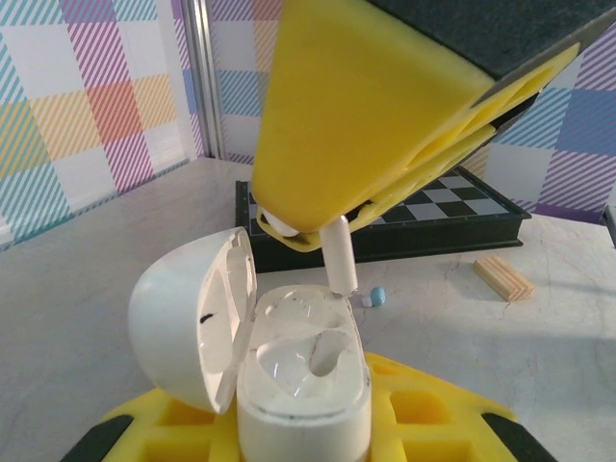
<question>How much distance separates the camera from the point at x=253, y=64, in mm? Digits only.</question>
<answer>730</answer>
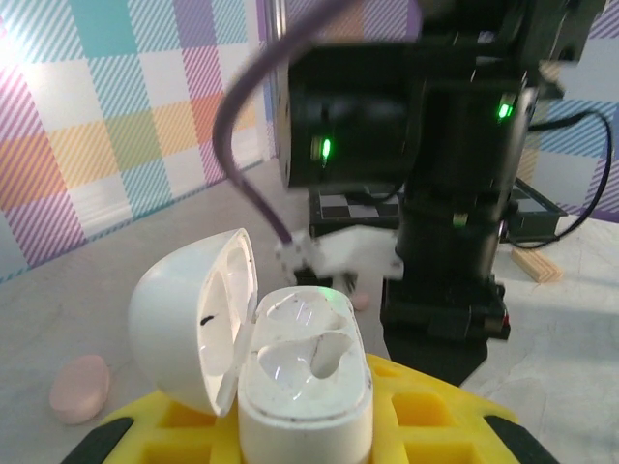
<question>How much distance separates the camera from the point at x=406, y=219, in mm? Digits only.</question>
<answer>216</answer>
